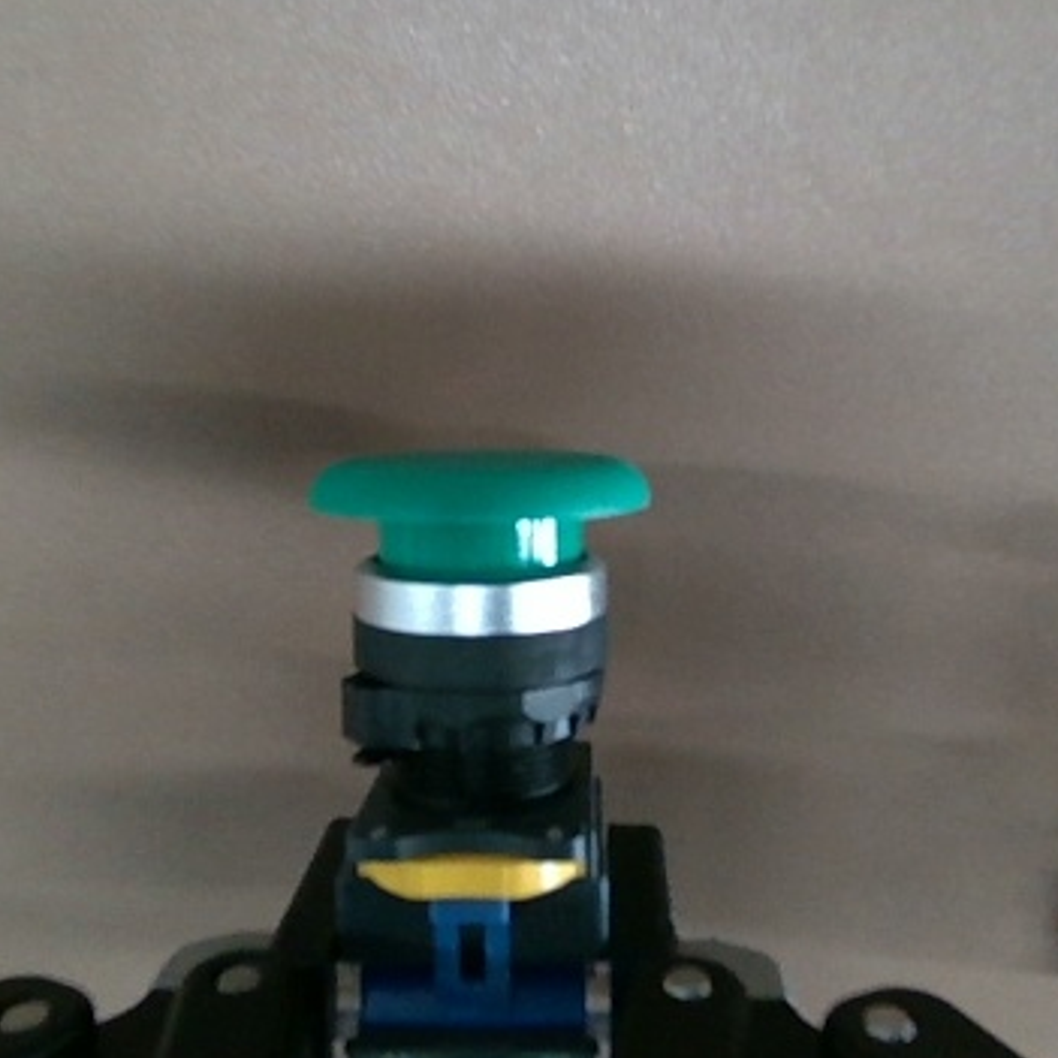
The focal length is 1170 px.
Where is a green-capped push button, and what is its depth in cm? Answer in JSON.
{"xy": [465, 513], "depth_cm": 12.8}
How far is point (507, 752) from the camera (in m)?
0.13
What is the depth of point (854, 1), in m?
0.15
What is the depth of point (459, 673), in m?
0.13
